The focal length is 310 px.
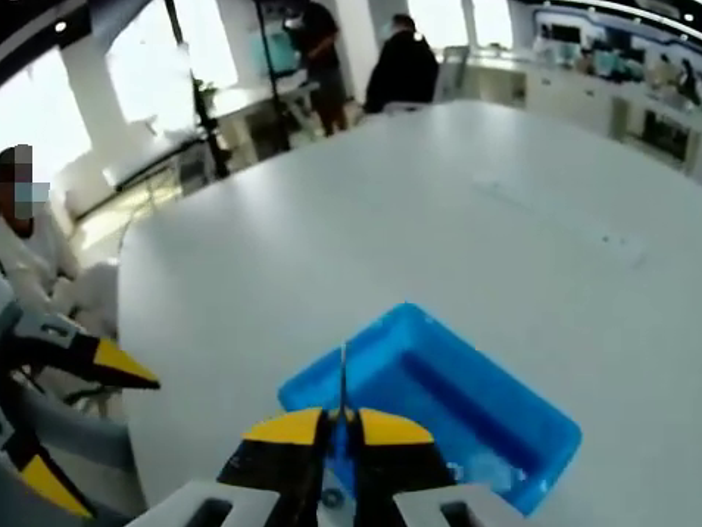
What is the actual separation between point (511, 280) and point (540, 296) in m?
0.039

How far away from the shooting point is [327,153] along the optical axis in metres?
0.694

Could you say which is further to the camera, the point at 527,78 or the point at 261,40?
the point at 527,78

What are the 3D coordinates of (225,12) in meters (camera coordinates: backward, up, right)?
(-2.766, 3.186, -1.546)

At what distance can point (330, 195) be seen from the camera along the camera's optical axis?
525 mm

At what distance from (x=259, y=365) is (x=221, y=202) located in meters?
0.417

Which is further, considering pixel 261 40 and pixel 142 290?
pixel 261 40

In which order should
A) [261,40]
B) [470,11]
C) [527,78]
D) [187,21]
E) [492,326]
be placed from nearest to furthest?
[492,326] → [261,40] → [527,78] → [187,21] → [470,11]

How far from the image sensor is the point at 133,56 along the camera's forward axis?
2419mm

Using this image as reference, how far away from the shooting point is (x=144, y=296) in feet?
1.266

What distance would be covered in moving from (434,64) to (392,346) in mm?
1772

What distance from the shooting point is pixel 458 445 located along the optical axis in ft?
0.630

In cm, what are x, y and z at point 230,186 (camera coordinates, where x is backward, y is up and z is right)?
(-64.5, 17.2, -26.8)

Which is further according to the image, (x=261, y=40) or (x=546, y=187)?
(x=261, y=40)

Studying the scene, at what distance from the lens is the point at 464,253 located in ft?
1.173

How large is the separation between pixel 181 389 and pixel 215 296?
0.438ft

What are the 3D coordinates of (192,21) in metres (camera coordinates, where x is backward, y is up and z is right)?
(-2.614, 3.000, -1.928)

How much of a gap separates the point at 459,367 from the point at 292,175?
0.529m

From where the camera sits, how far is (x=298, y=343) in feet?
0.962

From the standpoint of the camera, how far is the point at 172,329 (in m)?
0.330

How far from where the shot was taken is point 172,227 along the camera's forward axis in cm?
54.2

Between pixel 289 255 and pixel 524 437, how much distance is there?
0.341 metres

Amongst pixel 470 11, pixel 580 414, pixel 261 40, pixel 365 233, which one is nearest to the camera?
pixel 580 414
